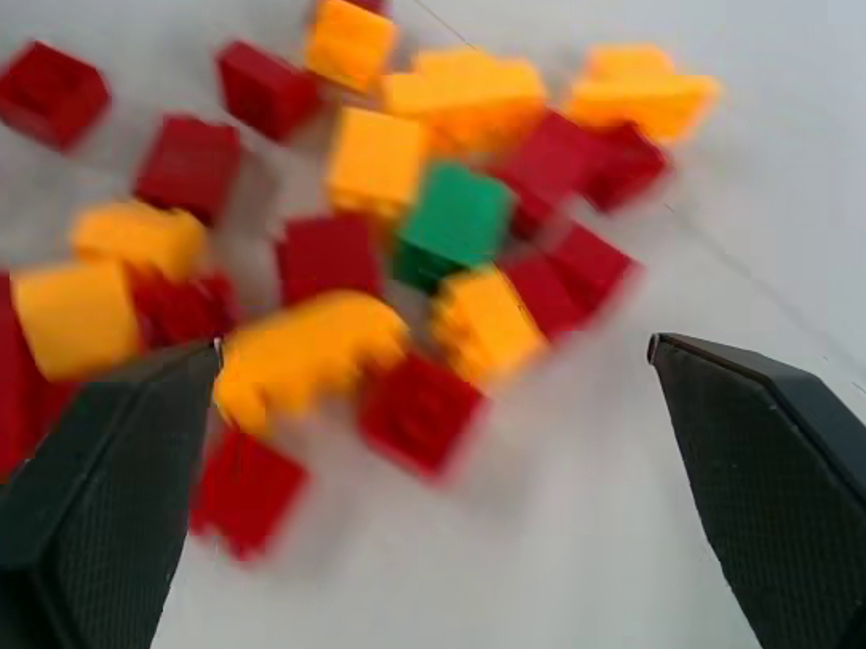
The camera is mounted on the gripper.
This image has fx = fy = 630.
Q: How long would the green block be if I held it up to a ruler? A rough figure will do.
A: Maybe 4 centimeters.
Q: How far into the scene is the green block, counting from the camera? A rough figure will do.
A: It's roughly 20 centimeters from the lens.
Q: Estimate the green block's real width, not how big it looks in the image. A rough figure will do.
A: Close to 3 centimeters.
